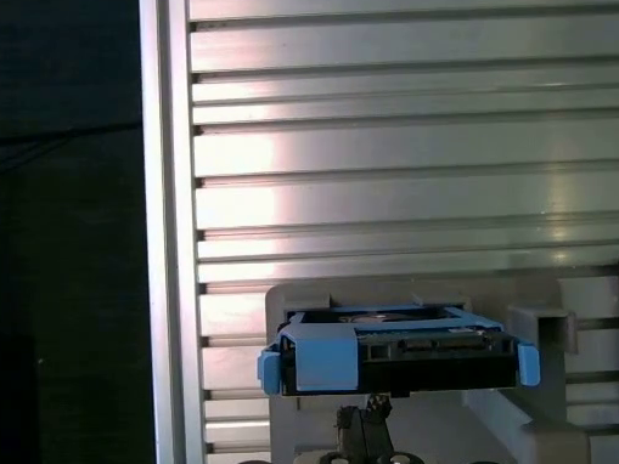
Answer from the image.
Q: Estimate the distance that separates the point at (296, 348) and the blue rails seen at (322, 360).
A: 0.5 inches.
Q: Estimate the distance that separates the point at (535, 322) and the point at (57, 92).
Options: 109.0 inches | 49.8 inches
A: 49.8 inches
Q: Estimate the distance that separates the point at (408, 283) and the point at (606, 259).
Options: 4.1 inches | 8.7 inches | 12.7 inches | 6.0 inches
A: 6.0 inches
Q: Estimate the distance that separates the point at (400, 60) and the point at (271, 106).
Options: 4.1 inches | 8.1 inches
A: 4.1 inches
Q: Please tell me the depth of the blue rails seen at (322, 360) as seen from the camera.
Options: 2.6 inches | 7.8 inches | 5.4 inches | 3.7 inches
A: 7.8 inches
